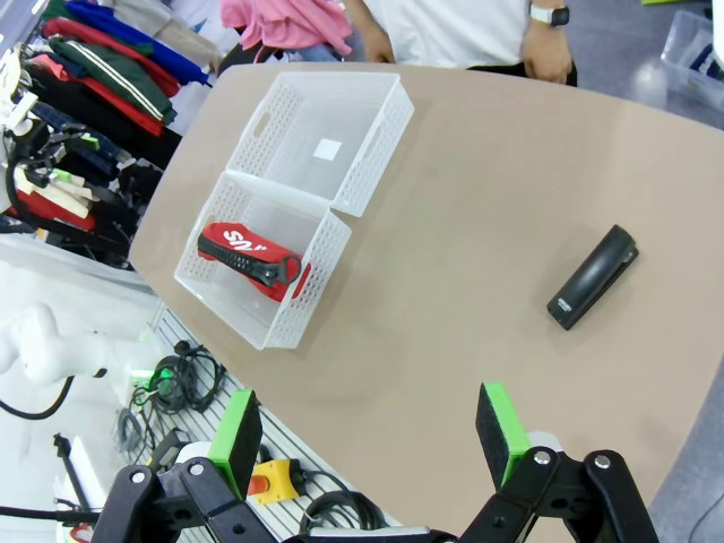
> Check the photo: how much farther is the spot at pixel (466,459) than the spot at pixel (671,279)?
Around 7.2cm deeper.
> Please tell me the depth of the spot at pixel (71,272) as seen from the camera.
Estimated at 178.3cm.
> Can you tell how much farther the camera is from the spot at pixel (173,137) than from the spot at pixel (540,307)?
Around 144.0cm, I think.
> Along the viewing direction, how far away is the spot at pixel (113,151)?
I'd estimate 161.6cm.
> Please estimate how far the spot at pixel (671,279) lies from the spot at pixel (71,272).
I'd say 234.7cm.
> What's the distance from my viewpoint to the spot at pixel (344,244)?
It's roughly 58.6cm from the lens.
